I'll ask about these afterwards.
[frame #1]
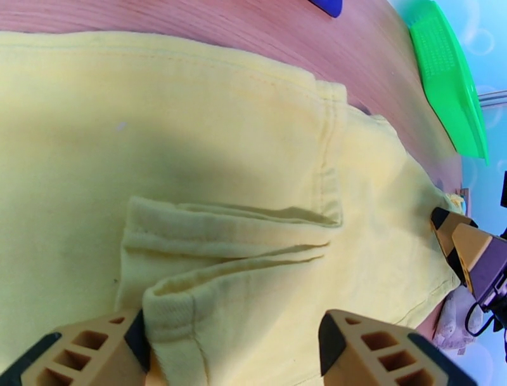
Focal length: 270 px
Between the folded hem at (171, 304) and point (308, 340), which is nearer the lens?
It looks like the folded hem at (171, 304) is nearer.
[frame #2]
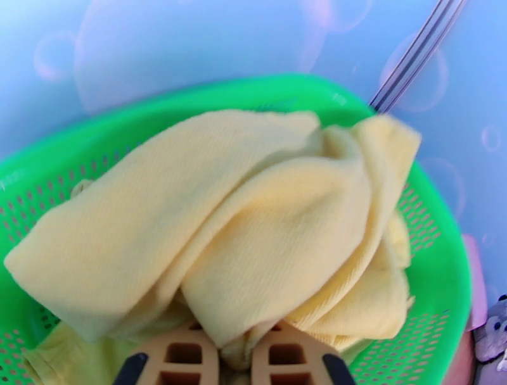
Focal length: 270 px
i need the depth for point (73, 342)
I'd estimate 14.3cm.
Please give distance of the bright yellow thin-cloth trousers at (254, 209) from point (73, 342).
approx 17.5cm
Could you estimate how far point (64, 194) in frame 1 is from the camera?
Approximately 10.0cm.
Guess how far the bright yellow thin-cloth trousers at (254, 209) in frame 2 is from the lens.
8.3cm or so.
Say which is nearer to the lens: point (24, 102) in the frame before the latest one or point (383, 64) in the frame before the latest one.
I'd say point (24, 102) in the frame before the latest one.
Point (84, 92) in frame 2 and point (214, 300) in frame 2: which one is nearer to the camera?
Point (214, 300) in frame 2 is closer to the camera.
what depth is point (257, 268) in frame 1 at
About 12.5cm.
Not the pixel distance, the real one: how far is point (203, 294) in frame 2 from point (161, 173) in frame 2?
Roughly 4.4cm.
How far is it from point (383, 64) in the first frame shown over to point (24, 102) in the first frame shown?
Somewhere around 34.6cm.
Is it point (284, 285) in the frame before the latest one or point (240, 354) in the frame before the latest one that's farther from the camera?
Point (284, 285) in the frame before the latest one.
